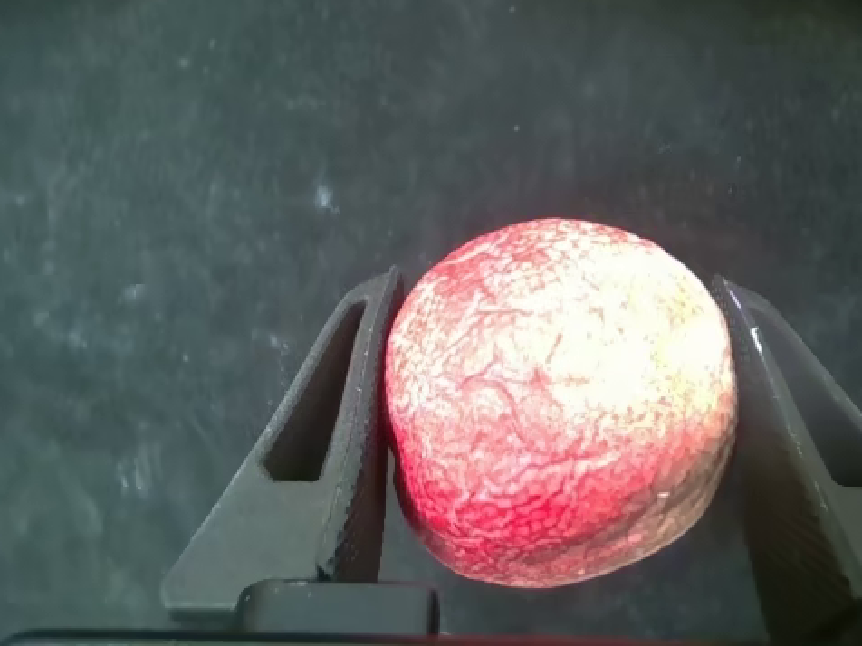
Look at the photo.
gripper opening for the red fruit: 60 millimetres
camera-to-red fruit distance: 91 millimetres
